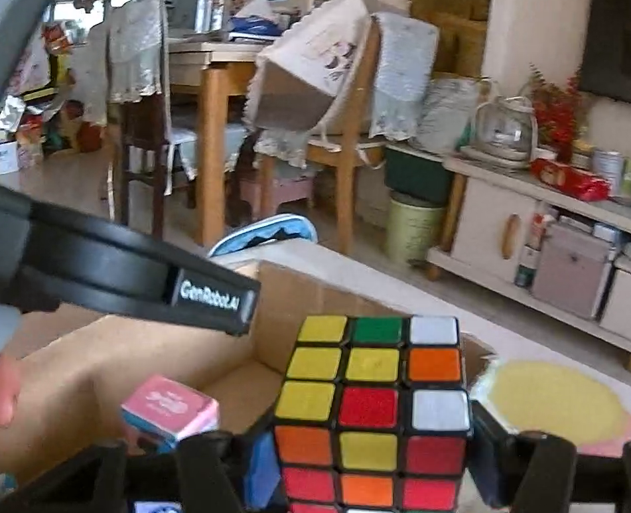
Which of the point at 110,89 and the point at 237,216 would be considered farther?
the point at 237,216

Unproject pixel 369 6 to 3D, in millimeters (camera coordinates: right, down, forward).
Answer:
(157, -831, 1486)

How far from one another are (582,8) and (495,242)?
0.85 metres

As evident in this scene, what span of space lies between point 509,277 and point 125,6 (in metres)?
1.54

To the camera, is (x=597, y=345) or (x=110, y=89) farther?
(x=110, y=89)

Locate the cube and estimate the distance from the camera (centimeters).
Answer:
(375, 422), 10.0 centimeters

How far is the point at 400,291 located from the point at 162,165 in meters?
1.25

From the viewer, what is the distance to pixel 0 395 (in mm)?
121

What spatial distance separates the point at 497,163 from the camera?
1440 mm

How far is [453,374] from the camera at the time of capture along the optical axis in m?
0.11

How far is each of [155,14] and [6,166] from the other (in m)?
2.05

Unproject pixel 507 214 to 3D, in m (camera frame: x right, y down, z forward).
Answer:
(0.558, -0.131, 1.370)

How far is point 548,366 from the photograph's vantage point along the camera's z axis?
448 mm

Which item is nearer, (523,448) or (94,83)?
(523,448)

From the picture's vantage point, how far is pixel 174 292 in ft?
0.39

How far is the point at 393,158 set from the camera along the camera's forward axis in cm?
169.3

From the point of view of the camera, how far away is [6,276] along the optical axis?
0.301ft

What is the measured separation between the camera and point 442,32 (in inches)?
67.67
